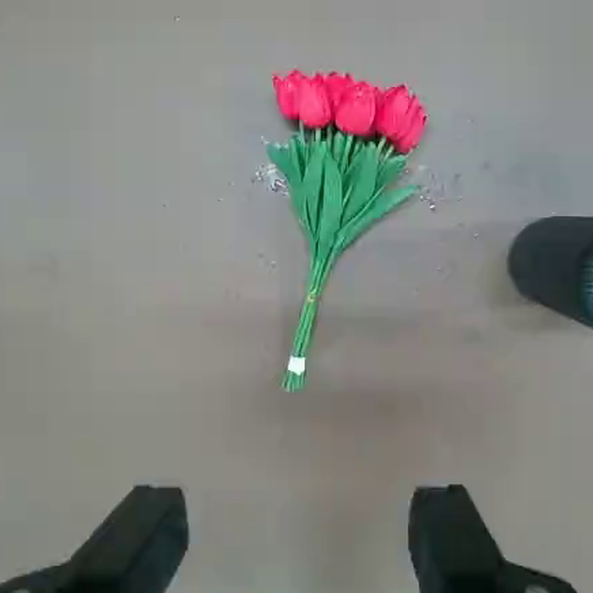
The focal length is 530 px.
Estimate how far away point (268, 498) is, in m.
0.65
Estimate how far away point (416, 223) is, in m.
0.57
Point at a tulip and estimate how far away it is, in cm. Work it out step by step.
Pixel: (354, 114)
Edge pixels: (354, 85), (354, 133)
Span in the image = 133 - 85 = 48 px
Real span ≈ 4.9 cm
Distance = focal length * real span / span in the image = 530 * 4.9 / 48 = 54.1 cm
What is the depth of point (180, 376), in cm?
61.9
